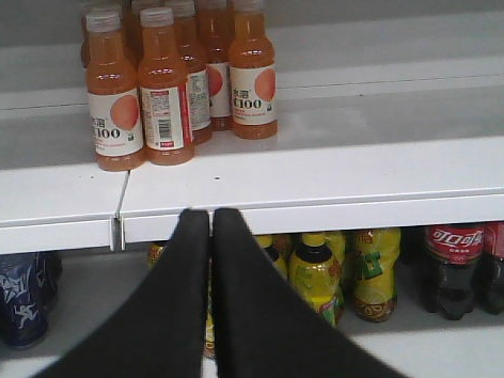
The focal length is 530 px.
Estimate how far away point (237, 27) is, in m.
0.712
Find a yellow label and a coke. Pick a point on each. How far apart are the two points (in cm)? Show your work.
Yellow label: pixel (376, 245), depth ≈ 75.5 cm
Coke: pixel (452, 245), depth ≈ 75.1 cm
Offset across the image ≈ 10.5 cm
Depth offset = 75.5 − 75.1 = 0.4 cm
Distance = √(offset across the image² + depth offset²) = √(10.5² + 0.4²) = 10.5 cm
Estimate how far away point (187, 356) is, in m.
0.065
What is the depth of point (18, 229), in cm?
57.5
